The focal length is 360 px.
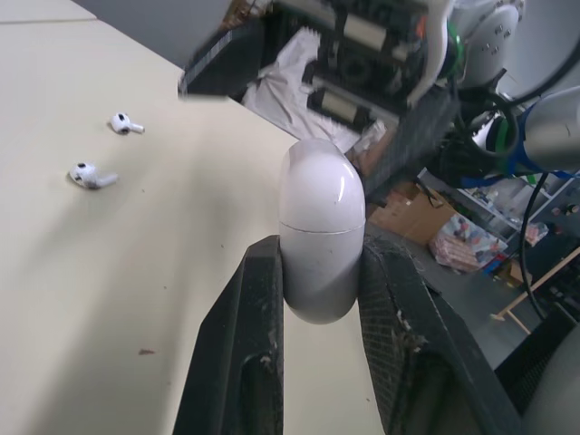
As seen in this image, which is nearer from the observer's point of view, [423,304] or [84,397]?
[423,304]

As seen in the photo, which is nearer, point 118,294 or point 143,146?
point 118,294

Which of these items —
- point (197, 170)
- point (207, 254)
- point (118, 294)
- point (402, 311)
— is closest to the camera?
point (402, 311)

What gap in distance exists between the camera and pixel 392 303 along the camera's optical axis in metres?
0.065

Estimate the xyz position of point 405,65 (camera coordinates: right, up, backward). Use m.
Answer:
(0.047, 0.062, -0.145)

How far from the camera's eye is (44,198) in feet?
0.653

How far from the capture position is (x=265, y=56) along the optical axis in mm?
158

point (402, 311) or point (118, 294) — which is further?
point (118, 294)

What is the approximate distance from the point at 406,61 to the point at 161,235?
0.173 metres

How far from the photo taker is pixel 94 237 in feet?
0.652

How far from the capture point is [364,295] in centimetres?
8.1

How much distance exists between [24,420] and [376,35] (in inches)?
7.30

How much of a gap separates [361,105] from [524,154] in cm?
19.4

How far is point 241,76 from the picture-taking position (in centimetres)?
15.1

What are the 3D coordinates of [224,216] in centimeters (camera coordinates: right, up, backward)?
(-5.4, 0.1, -29.1)

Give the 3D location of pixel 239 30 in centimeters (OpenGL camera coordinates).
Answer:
(-2.0, 7.4, -14.1)

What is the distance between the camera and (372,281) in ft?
0.250

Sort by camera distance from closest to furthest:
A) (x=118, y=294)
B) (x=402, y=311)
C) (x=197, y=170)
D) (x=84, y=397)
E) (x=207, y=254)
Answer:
(x=402, y=311)
(x=84, y=397)
(x=118, y=294)
(x=207, y=254)
(x=197, y=170)

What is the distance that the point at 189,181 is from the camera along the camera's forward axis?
0.988ft

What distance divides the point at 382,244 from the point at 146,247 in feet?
0.558

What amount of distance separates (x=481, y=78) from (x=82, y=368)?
29.3cm

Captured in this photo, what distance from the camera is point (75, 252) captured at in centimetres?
18.4

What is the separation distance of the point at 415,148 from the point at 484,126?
0.625 feet
